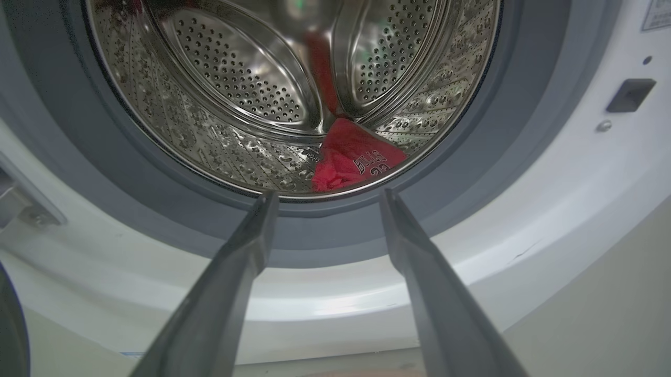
Query: I want the depth gap: how far behind the spot at (105, 87) is the spot at (400, 106)? Give it in centimeters.
Result: approximately 34.7 centimetres
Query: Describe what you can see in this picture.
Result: The gripper's two fingers point at the open door of a white front-loading washing machine, with a red item with pale printing inside its shiny metal drum.
Query: Could you work out the distance between the spot at (589, 142) and the spot at (400, 106)? Give it in centimeters.
Result: approximately 39.2 centimetres
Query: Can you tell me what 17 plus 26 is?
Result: 43
Query: The spot at (53, 199) and the drum near (325, 195): distance? Give it in centimeters.
Result: approximately 23.2 centimetres
Query: 20 centimetres: is the drum near (325, 195) farther than that from the camera? Write 1 for yes and 0 for no.
Result: 1
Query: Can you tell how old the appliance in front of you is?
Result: No, I can't tell its age
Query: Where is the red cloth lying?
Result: Inside the metal drum
